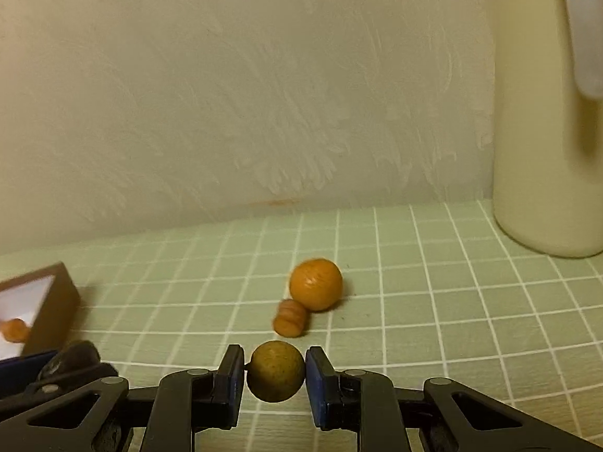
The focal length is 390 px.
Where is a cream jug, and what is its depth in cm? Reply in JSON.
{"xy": [563, 77], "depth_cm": 18.7}
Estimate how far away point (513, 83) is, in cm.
23.2
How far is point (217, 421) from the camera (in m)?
0.093
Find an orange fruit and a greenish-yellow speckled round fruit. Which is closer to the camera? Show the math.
Orange fruit: at (317, 279), depth ~ 26.5 cm
Greenish-yellow speckled round fruit: at (277, 363), depth ~ 12.3 cm
Comparison: 12.3 < 26.5
Closer: greenish-yellow speckled round fruit
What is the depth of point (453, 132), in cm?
35.5
